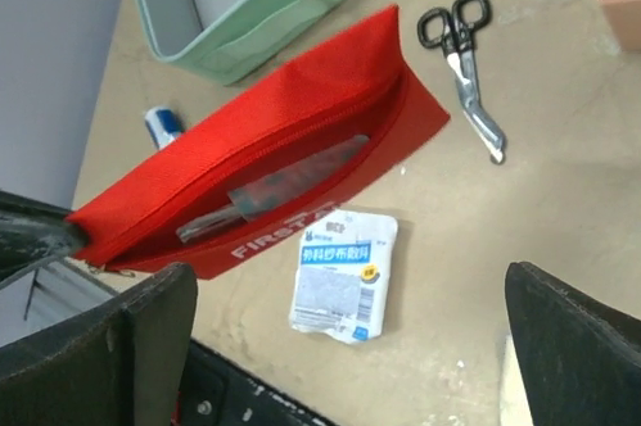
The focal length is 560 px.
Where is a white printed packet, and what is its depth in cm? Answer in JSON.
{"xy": [347, 244], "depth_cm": 48.4}
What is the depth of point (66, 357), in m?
0.083
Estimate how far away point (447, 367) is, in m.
0.442
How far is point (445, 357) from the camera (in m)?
0.444
